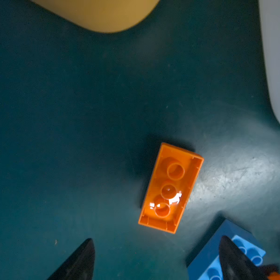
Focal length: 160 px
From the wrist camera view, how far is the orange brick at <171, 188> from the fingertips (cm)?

4.1

